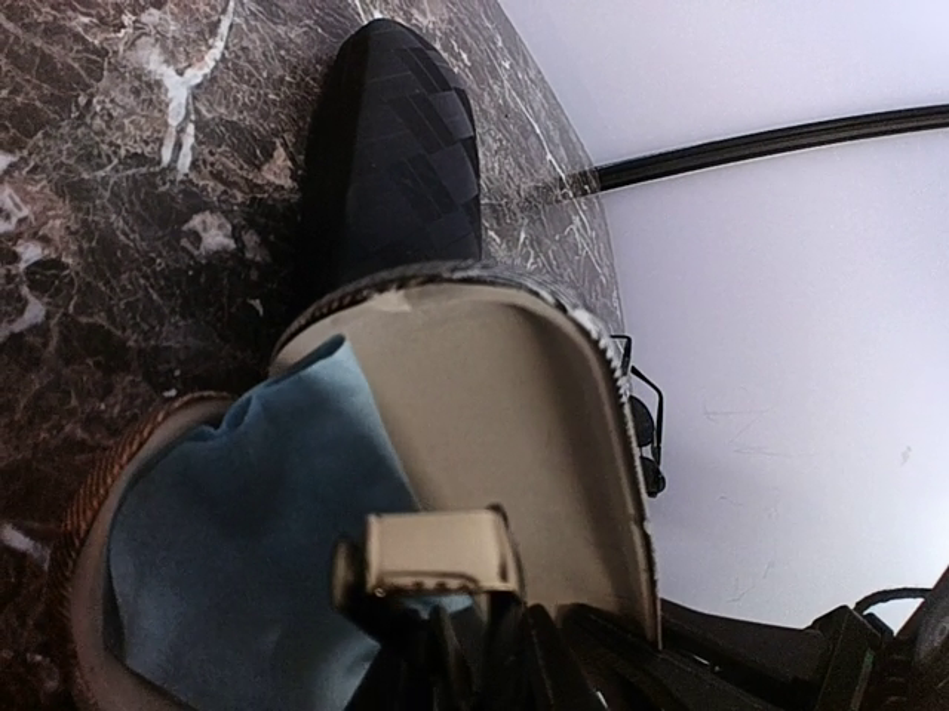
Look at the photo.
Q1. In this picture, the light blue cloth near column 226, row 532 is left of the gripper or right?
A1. Should be left.

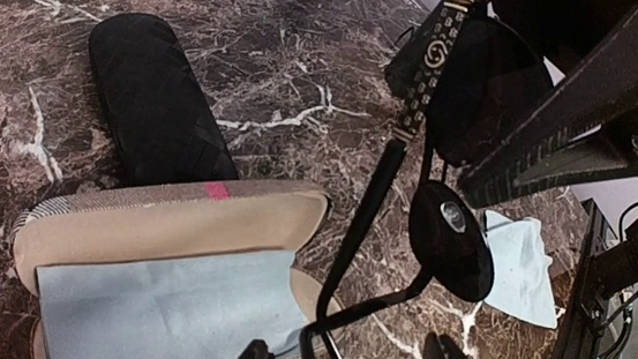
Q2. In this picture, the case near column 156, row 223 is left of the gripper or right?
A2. Should be left.

